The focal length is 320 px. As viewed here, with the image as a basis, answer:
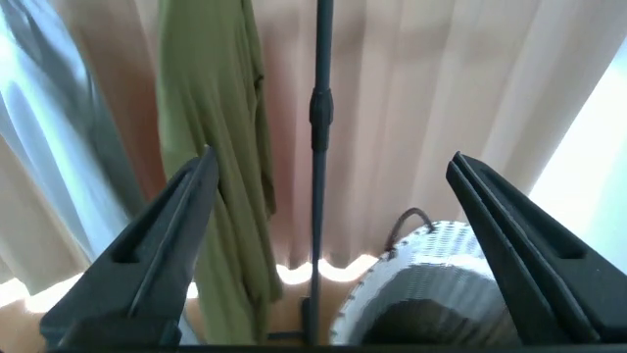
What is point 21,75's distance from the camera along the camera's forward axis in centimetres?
26.0

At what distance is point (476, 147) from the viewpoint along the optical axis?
92.5 cm

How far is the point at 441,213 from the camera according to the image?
0.996m

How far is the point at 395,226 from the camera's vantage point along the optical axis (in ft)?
3.286

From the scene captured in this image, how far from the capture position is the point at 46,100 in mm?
274

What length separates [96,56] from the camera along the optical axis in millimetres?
670

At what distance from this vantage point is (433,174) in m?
0.900

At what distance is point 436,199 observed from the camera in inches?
37.66

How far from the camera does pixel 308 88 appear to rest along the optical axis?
0.812 metres
